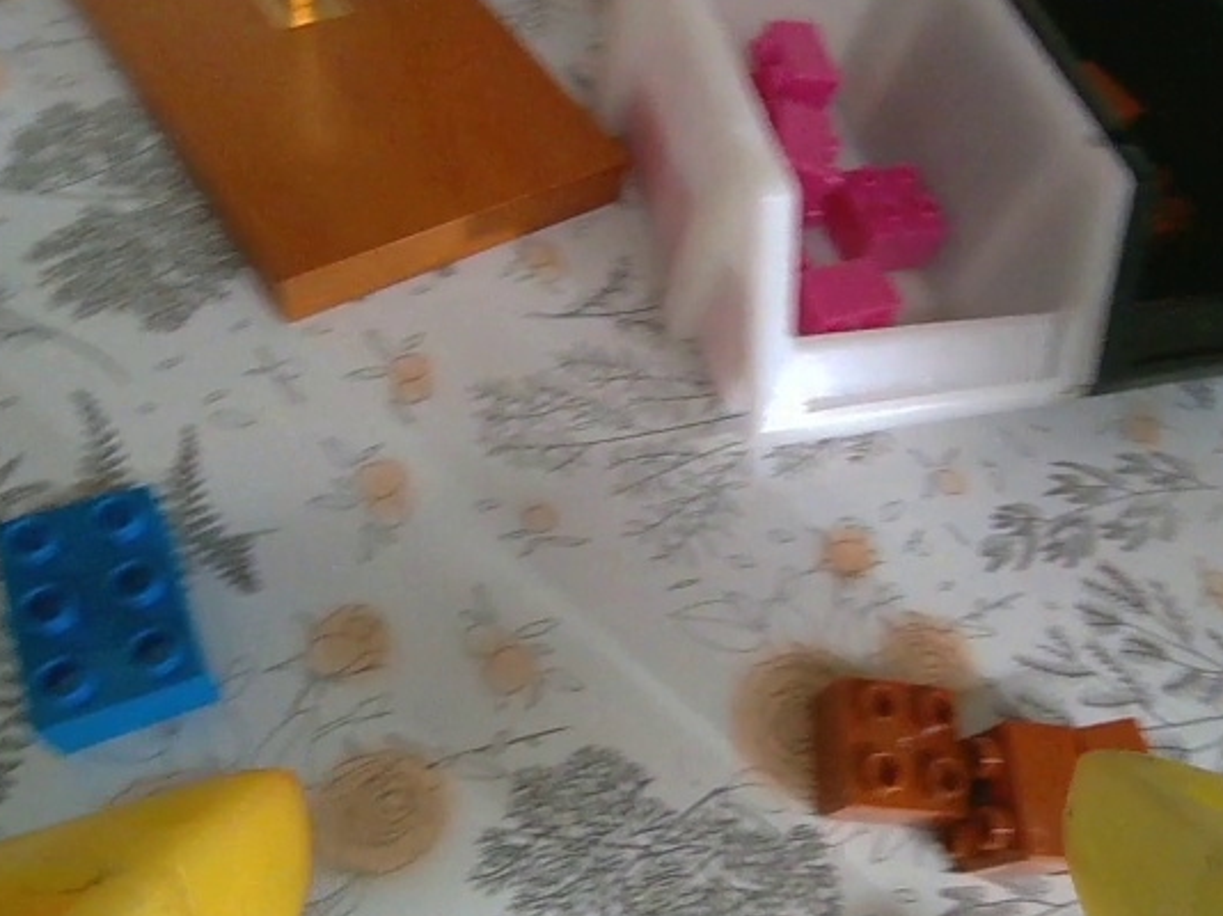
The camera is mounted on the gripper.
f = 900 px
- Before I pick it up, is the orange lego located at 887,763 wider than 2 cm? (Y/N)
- Y
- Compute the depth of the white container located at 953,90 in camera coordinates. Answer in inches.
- Somewhere near 11.9 in.
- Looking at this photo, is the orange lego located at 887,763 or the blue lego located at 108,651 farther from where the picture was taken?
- Farther: the orange lego
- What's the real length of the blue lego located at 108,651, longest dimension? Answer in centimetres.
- close to 5.0 cm
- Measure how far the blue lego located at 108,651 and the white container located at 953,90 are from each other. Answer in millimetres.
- I'd say 296 mm.
